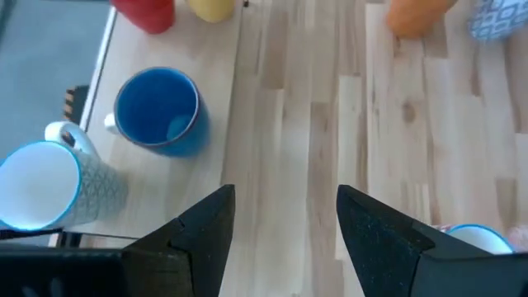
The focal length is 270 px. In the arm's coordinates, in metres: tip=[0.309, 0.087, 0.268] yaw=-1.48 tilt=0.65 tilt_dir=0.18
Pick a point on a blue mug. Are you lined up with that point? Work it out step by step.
Blue mug: at (157, 111)
Going straight down, the gripper lands at: (287, 222)
Error right in the image ~ -0.158 m
Error up in the image ~ 0.128 m
Image right, in the arm's axes = (cos(yaw), sin(yaw)) = (cos(-1.48), sin(-1.48)) = (0.091, -0.996)
Image up, in the arm's axes = (-sin(yaw), cos(yaw)) = (0.996, 0.091)
Move = error right * image right + error up * image up = -0.158 * (0.091, -0.996) + 0.128 * (0.996, 0.091) = (0.113, 0.169) m
New position = tip + move = (0.309, 0.087) + (0.113, 0.169) = (0.422, 0.256) m
Length of the move = sqrt(0.113**2 + 0.169**2) = 0.203 m
Lined up (within 0.02 m)? 0.203 >= 0.02, so no
